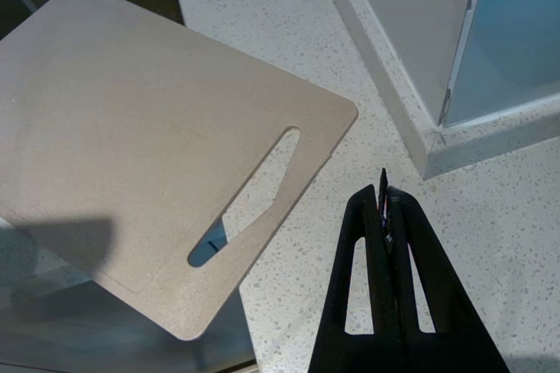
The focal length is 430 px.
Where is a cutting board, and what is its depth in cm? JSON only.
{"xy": [106, 127], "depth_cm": 39.0}
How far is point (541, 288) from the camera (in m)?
0.32
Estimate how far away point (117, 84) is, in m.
0.41
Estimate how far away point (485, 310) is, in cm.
31.5
